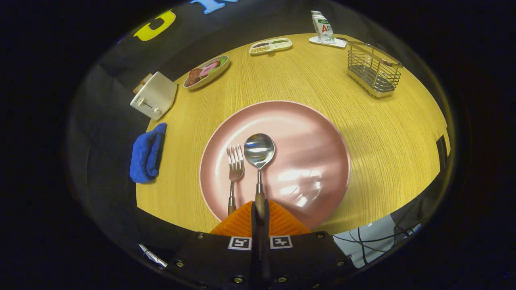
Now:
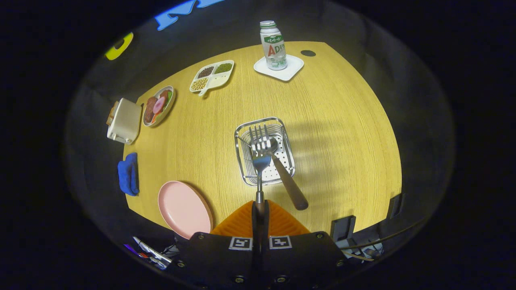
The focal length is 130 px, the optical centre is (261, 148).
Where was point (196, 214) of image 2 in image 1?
[301, 168]
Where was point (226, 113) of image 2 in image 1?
[307, 60]
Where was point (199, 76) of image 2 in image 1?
[255, 47]
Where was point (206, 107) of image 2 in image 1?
[279, 59]
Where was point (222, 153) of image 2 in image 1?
[322, 83]
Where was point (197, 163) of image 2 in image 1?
[290, 95]
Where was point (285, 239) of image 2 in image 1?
on the gripper
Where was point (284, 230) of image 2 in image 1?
on the gripper
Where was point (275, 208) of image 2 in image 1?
on the gripper
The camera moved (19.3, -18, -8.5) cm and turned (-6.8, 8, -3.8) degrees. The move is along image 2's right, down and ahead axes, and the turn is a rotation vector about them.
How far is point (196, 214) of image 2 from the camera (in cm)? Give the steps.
Match in image 1: (301, 168)
Lens distortion: too large to triangulate
Depth: about 26.0 cm
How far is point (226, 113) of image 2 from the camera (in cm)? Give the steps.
Match in image 1: (307, 60)
Lens distortion: too large to triangulate
Depth: about 31.4 cm
